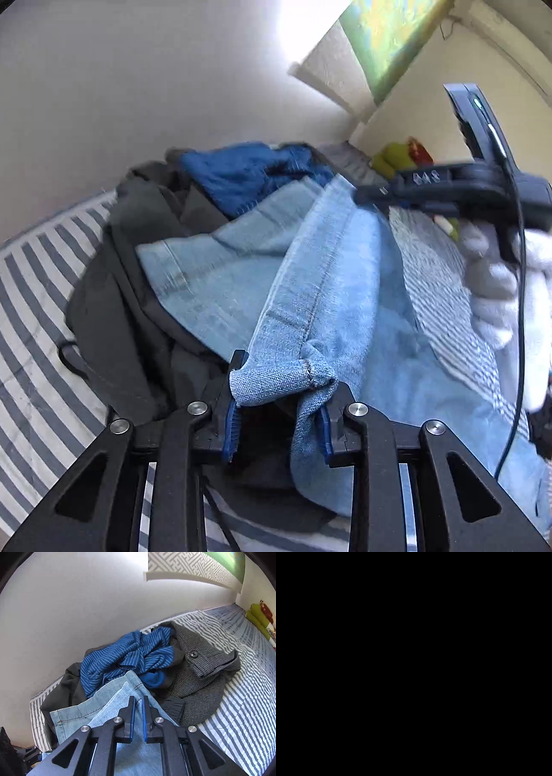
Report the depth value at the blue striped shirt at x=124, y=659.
approx. 181 millimetres
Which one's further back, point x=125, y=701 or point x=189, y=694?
point x=189, y=694
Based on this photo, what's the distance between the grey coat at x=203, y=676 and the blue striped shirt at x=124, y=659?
approx. 142 millimetres
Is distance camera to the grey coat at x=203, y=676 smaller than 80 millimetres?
no
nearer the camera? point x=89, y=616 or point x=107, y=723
point x=107, y=723
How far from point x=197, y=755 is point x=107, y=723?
approx. 60 millimetres
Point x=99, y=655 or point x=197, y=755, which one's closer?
point x=197, y=755
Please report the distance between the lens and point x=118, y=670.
approx. 177 millimetres
